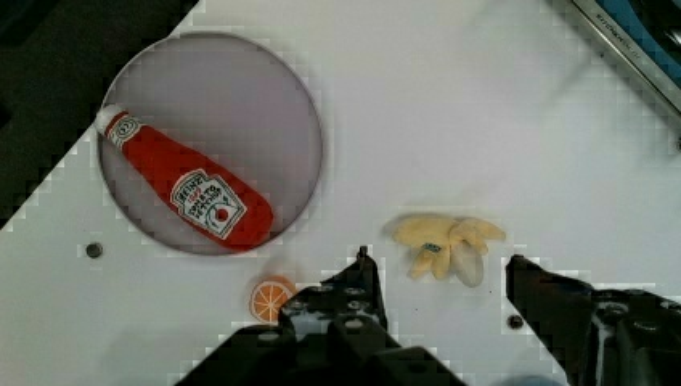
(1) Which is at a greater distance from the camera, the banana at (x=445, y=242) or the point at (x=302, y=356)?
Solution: banana at (x=445, y=242)
